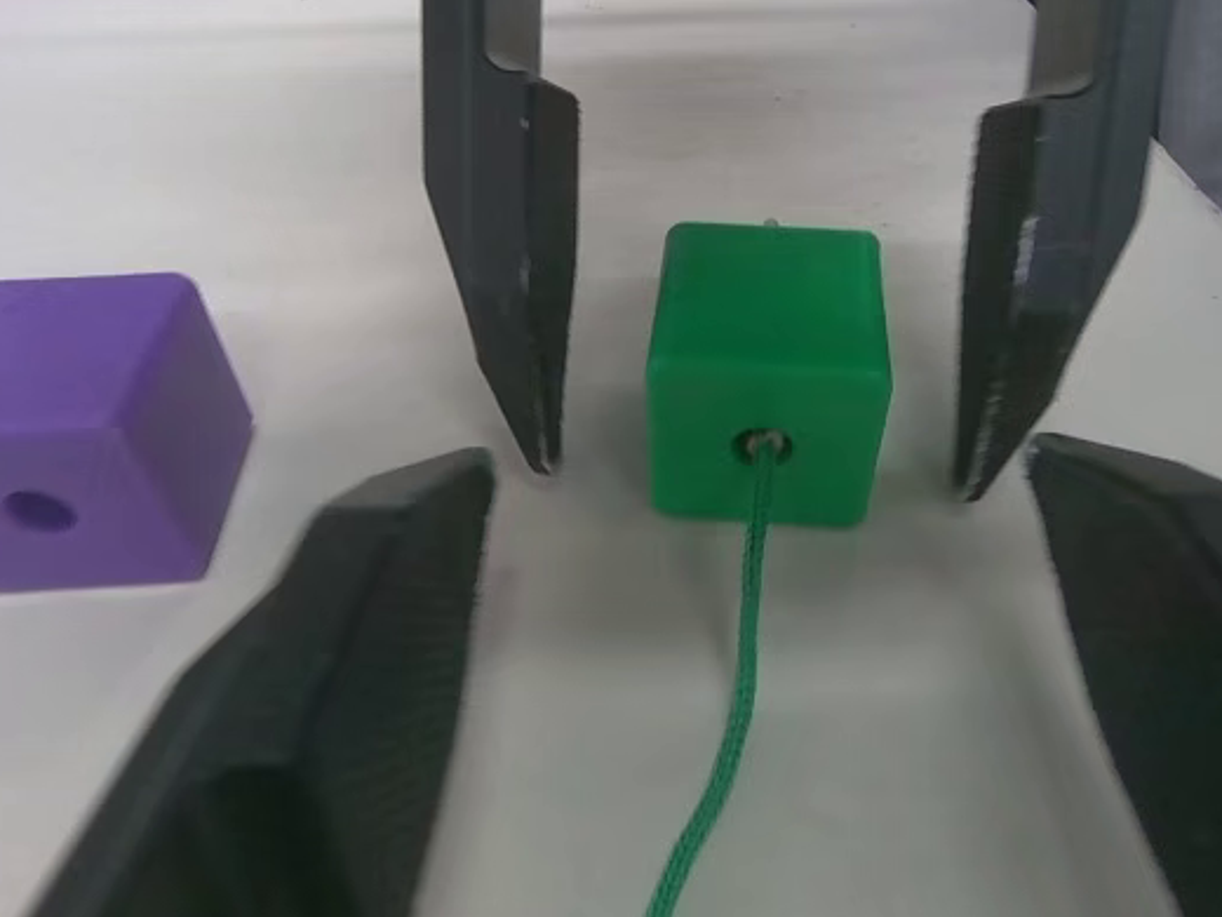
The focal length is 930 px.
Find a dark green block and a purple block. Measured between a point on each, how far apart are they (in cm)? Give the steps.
Dark green block: at (769, 325), depth ≈ 11.0 cm
Purple block: at (85, 403), depth ≈ 10.2 cm
Offset in the image plane ≈ 7.7 cm
Depth offset = 11.0 − 10.2 = 0.8 cm
Straight-line distance = √(offset in the image plane² + depth offset²) = √(7.7² + 0.8²) = 7.7 cm
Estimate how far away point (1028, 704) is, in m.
0.105
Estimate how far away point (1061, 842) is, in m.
0.093
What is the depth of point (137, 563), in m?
0.116
